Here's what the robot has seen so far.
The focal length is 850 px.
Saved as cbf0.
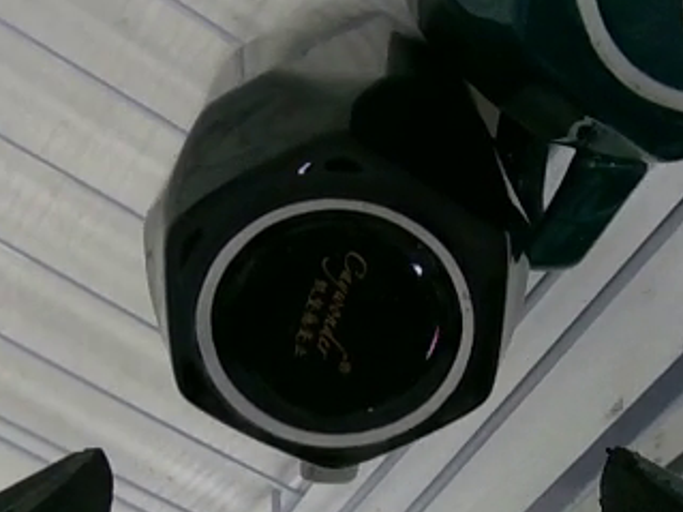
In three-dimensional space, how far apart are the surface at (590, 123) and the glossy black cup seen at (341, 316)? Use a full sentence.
The glossy black cup seen at (341, 316) lies at a distance from the surface at (590, 123) of about 5 centimeters.
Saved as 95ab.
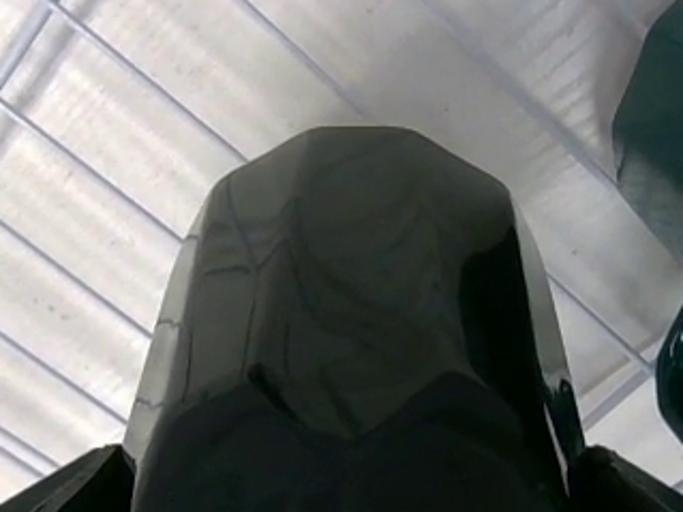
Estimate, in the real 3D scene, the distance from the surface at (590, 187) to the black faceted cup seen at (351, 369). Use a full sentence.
The distance separating the surface at (590, 187) and the black faceted cup seen at (351, 369) is roughly 14 centimeters.
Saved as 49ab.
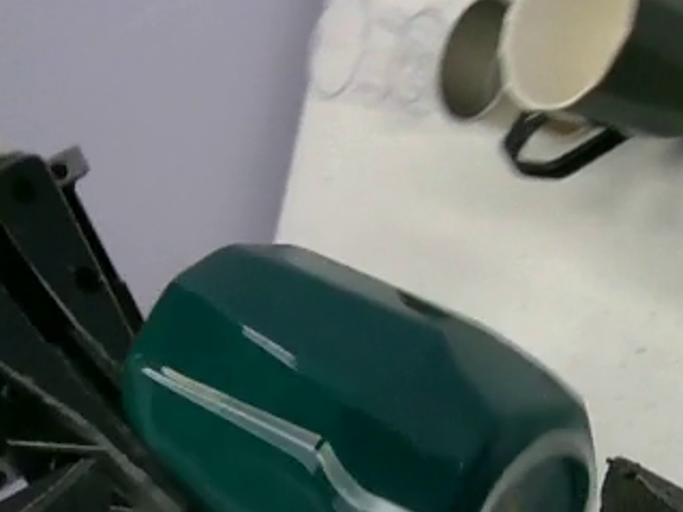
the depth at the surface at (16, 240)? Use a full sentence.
The camera sees the surface at (16, 240) at a depth of 24 centimeters.
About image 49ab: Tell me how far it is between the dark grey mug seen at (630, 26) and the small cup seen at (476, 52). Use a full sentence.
From the dark grey mug seen at (630, 26) to the small cup seen at (476, 52) it is 16 centimeters.
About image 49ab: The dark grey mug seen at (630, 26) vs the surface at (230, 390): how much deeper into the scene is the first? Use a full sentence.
How much farther the dark grey mug seen at (630, 26) is than the surface at (230, 390) from the camera: 19 centimeters.
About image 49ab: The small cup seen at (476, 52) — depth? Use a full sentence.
The estimated depth of the small cup seen at (476, 52) from the camera is 53 centimeters.
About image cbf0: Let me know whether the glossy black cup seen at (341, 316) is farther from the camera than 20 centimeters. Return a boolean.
false
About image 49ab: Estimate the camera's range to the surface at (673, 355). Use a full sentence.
The distance from the camera to the surface at (673, 355) is 45 centimeters.
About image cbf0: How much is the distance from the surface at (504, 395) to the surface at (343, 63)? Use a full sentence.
The distance from the surface at (504, 395) to the surface at (343, 63) is 16 centimeters.
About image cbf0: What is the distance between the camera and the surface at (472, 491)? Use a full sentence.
The surface at (472, 491) is at a depth of 31 centimeters.
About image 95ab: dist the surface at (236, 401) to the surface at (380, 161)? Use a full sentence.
The surface at (236, 401) and the surface at (380, 161) sit about 7 centimeters from each other.
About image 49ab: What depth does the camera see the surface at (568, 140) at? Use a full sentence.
By my estimate, the surface at (568, 140) is 54 centimeters from the camera.
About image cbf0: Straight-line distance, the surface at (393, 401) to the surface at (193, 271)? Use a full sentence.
The distance from the surface at (393, 401) to the surface at (193, 271) is 4 centimeters.
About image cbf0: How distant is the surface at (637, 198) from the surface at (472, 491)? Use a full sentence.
Taking depth into account, the surface at (472, 491) and the surface at (637, 198) are 12 centimeters apart.
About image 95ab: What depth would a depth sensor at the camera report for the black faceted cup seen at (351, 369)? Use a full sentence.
The estimated depth of the black faceted cup seen at (351, 369) from the camera is 12 centimeters.
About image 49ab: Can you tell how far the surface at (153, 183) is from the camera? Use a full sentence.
The range from the camera to the surface at (153, 183) is 87 centimeters.
